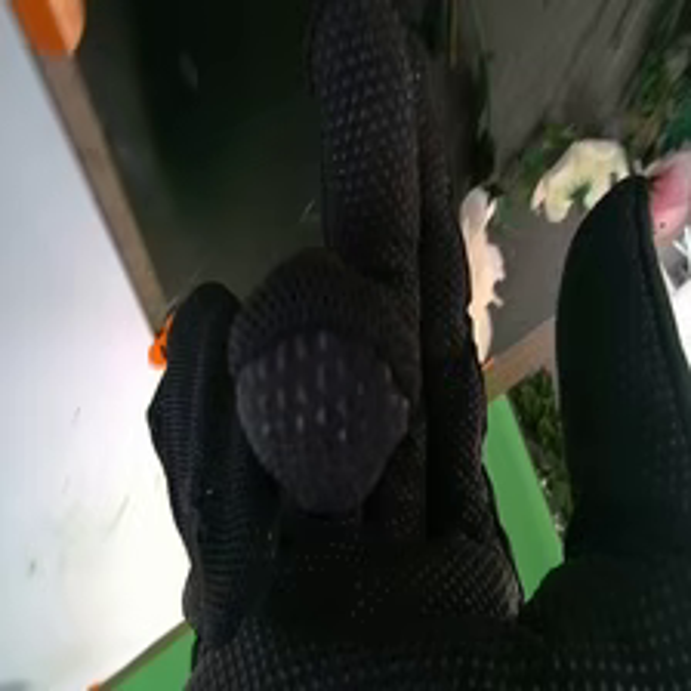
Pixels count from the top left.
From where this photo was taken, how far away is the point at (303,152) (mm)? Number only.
121
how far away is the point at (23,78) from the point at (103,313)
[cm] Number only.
4.7
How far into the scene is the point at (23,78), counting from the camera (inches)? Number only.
3.0
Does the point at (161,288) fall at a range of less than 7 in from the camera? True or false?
true
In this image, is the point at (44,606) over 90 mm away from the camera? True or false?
true
